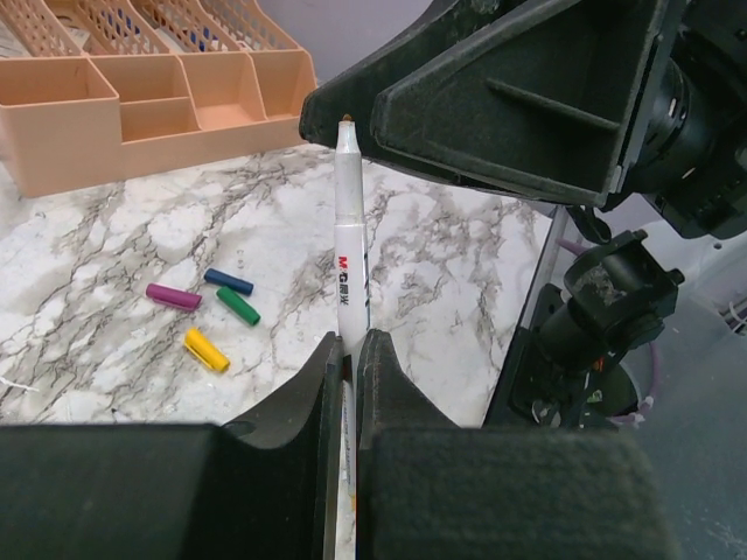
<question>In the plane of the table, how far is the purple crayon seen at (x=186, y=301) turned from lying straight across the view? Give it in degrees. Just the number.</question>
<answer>6</answer>
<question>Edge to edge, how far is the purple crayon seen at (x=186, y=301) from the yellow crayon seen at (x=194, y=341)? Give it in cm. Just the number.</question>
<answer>2</answer>
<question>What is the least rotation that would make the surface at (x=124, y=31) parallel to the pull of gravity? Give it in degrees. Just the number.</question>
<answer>2</answer>
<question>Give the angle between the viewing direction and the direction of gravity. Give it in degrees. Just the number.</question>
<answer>46</answer>
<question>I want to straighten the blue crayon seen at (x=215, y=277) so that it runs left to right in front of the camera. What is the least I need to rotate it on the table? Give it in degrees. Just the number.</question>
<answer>9</answer>
